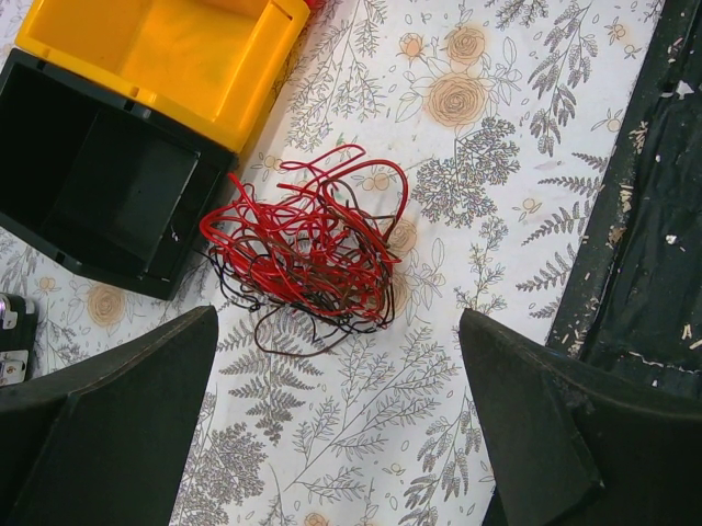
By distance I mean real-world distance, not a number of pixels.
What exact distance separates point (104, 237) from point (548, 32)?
38.2 cm

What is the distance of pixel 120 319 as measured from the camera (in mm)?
361

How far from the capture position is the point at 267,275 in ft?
0.902

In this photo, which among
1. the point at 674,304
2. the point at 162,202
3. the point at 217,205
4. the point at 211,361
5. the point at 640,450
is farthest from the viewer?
the point at 162,202

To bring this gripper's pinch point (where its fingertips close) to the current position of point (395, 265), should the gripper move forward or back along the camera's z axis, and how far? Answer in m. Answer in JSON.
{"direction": "forward", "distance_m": 0.156}

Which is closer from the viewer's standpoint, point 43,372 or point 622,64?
point 622,64

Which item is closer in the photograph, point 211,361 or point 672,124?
point 211,361

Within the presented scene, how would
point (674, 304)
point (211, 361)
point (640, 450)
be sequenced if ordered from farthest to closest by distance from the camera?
point (674, 304), point (211, 361), point (640, 450)

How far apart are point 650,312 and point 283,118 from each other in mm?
290

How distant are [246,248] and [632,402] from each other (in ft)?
0.776

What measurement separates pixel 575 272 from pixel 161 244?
285 mm

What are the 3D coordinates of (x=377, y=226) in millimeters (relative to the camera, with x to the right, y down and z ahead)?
(26, -29, 312)

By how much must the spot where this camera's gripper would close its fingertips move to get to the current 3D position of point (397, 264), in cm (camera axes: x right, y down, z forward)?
(4.0, -2.0, 15.6)

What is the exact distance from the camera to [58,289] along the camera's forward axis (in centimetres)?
38.0

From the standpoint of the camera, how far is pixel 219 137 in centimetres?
30.3

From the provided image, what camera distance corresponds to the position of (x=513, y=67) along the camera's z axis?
0.974 feet

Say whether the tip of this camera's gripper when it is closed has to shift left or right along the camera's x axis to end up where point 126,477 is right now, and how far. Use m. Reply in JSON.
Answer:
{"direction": "left", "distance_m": 0.043}

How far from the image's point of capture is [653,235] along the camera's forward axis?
270 millimetres

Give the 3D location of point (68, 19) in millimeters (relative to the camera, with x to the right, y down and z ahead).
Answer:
(-211, -191, 327)

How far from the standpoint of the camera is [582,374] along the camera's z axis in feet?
0.291

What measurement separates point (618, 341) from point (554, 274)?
5.7 cm

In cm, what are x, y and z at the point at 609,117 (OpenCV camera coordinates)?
(17.5, -9.8, 27.9)

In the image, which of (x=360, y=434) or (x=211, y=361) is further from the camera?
(x=360, y=434)

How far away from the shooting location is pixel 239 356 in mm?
330

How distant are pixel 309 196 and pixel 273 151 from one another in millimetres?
49

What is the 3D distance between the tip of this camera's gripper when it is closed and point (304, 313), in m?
0.173

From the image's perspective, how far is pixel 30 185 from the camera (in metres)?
0.359
